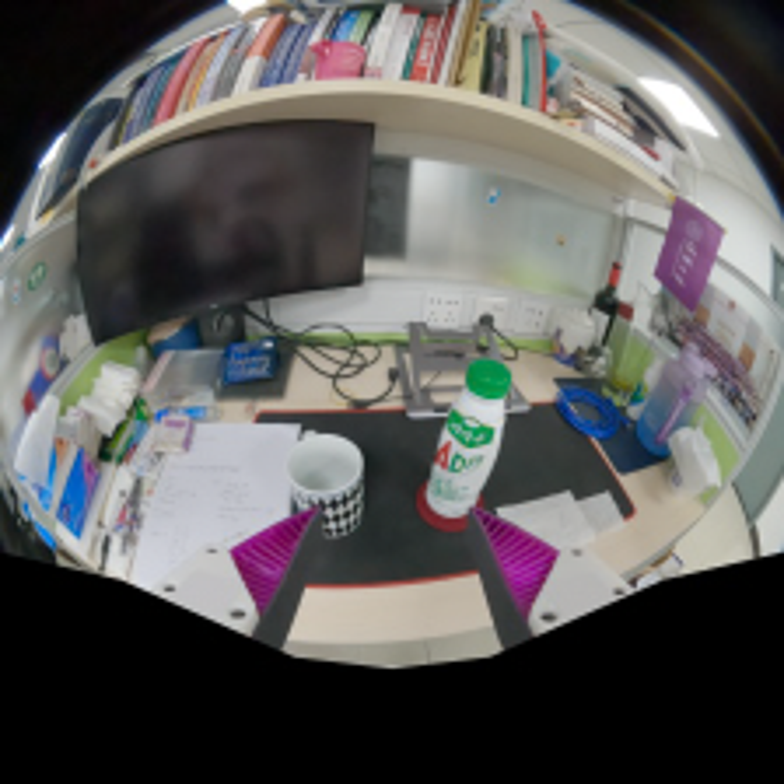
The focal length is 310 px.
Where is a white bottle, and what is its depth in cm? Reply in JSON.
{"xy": [470, 442], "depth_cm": 27.0}
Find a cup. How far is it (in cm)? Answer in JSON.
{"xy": [323, 470], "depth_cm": 34.2}
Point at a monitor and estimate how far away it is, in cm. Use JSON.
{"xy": [243, 215], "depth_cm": 38.4}
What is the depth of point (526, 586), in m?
0.077
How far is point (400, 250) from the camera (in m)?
0.581
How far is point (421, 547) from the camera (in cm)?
31.4
